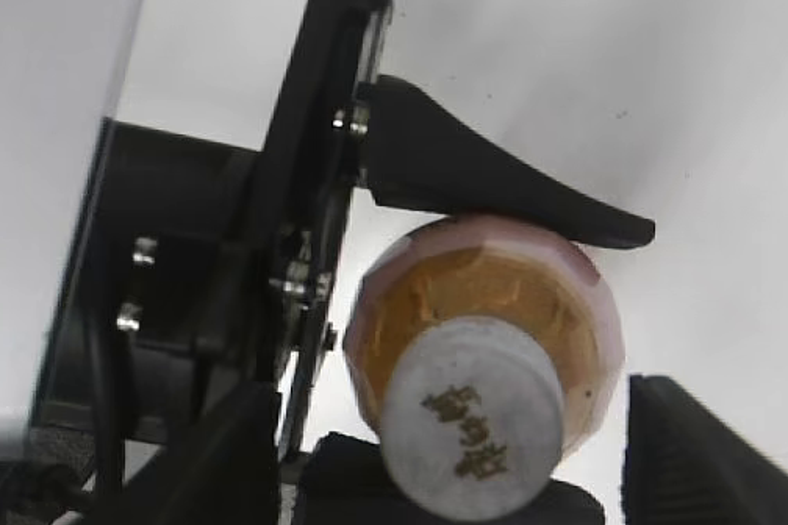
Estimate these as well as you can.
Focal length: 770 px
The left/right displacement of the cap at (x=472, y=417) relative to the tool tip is 3mm right.
